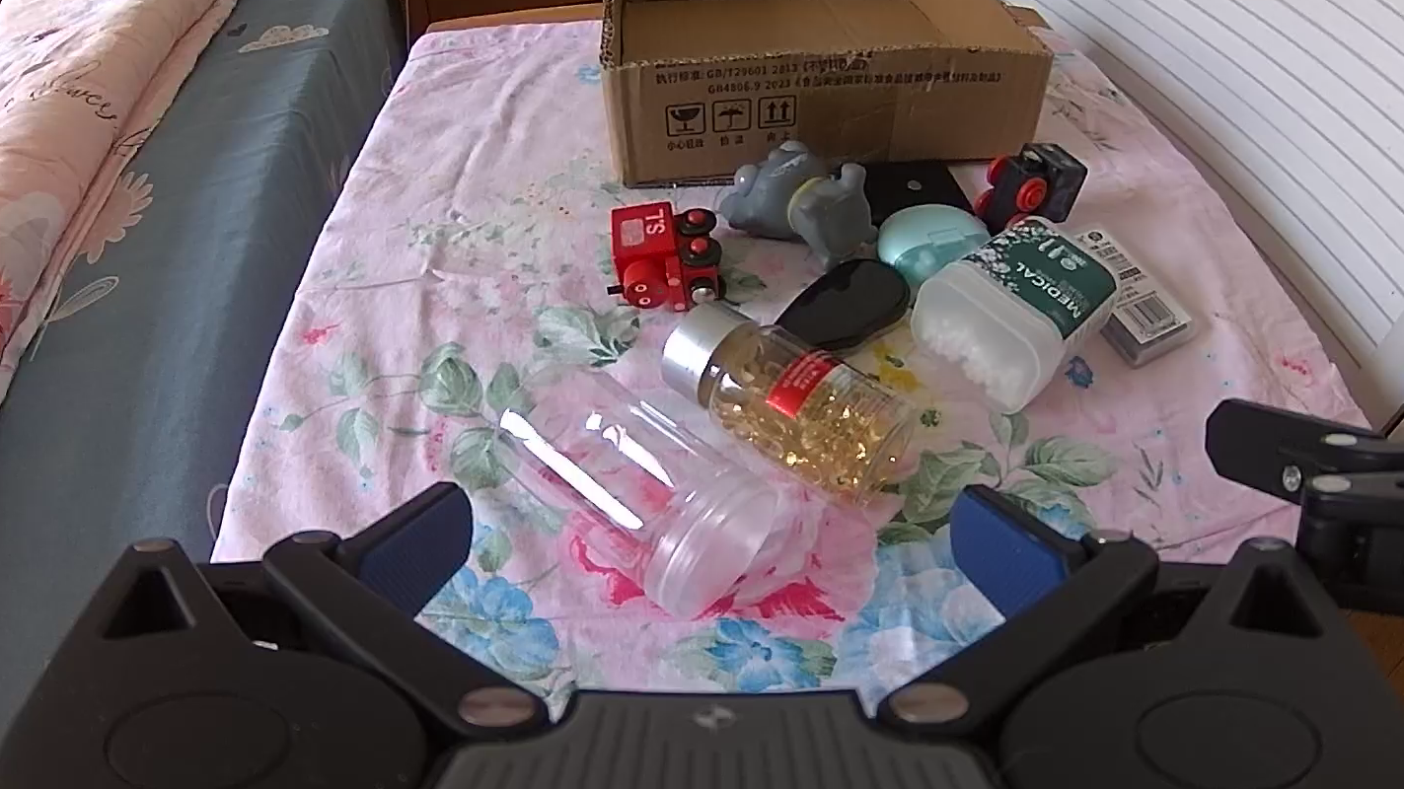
Compared to the red toy train at (668, 256), does the black-and-red toy car at (1033, 182) lie to the left or the right in this wrist-camera image?
=> right
To get to the open cardboard box at (821, 89), what vertical direction in the photo does the capsule bottle at (791, 404) need to move in?
=> up
State which way the mint case at (929, 242) must move sideways for it to be horizontally centred in the photo.
=> left
Direction check: does moving the cotton-swab container at (1013, 316) to the red toy train at (668, 256) mean going left or right in the image?
=> left
Toward which side of the frame must the black-and-red toy car at (1033, 182) be moved to get to the grey elephant toy at (806, 207)? Say left or right.
=> left
